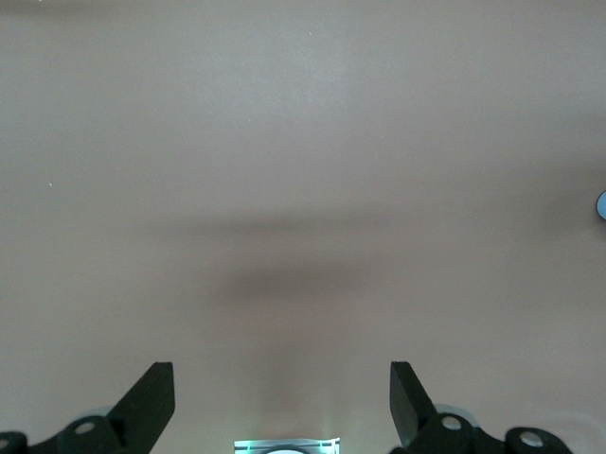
**Question:** How far is pixel (318, 69) from where the picture was taken?
**Answer:** Pixel (318, 69) sits about 51.8 centimetres away.

**Question:** I'm checking: pixel (515, 206) further than 40 centimetres from the camera? (Y/N)
**Answer:** Y

**Question:** Please report the distance between the lens and pixel (223, 59).
**Answer:** Close to 50.9 centimetres.

**Question:** What's the distance to pixel (17, 292) from the camera position?
**Answer:** Its depth is about 58.4 centimetres.

